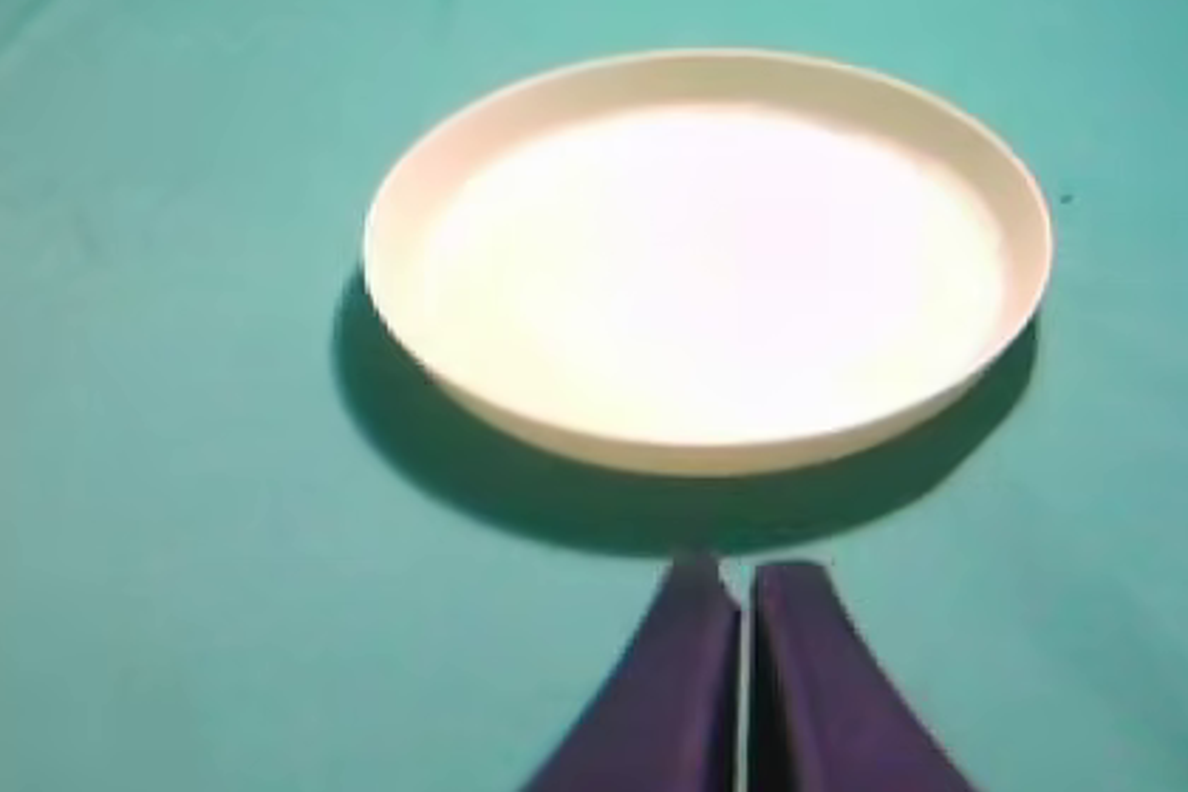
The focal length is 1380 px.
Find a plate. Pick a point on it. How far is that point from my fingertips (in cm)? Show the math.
Where the fingertips would meet: at (734, 534), depth ≈ 12.1 cm
Plate: at (680, 258), depth ≈ 39.6 cm
Ahead = object depth − fingertip depth = 39.6 − 12.1 = 27.5 cm
Right of the fingertips ≈ -1.8 cm
Down from the fingertips ≈ -2.1 cm
Total distance = √(ahead² + right² + down²) = √(27.5² + (-1.8)² + (-2.1)²) = 27.6 cm
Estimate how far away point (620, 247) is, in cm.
39.9
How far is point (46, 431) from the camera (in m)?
0.34
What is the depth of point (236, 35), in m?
0.51
